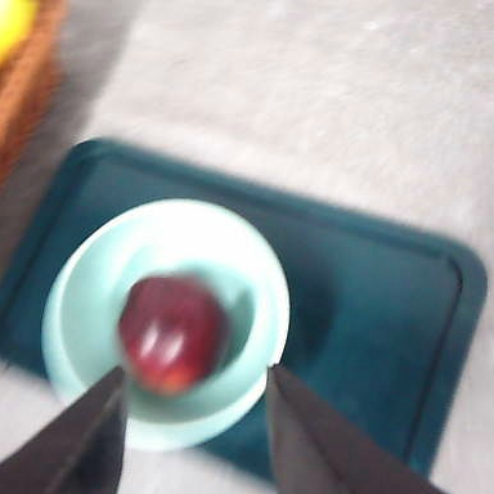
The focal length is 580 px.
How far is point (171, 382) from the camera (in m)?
0.287
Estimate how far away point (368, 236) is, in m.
0.333
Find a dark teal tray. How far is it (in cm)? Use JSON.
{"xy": [385, 295], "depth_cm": 32.0}
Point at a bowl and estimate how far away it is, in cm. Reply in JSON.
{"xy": [165, 237], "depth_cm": 32.2}
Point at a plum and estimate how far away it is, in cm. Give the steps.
Location: (174, 327)
Endpoints: (173, 275), (173, 394)
Size in pixels = 394 − 275 = 119 px
Actual size ≈ 5.9 cm
Distance = focal length × actual size ÷ size in pixels = 580 × 5.9 ÷ 119 = 28.8 cm
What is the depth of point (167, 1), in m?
0.425
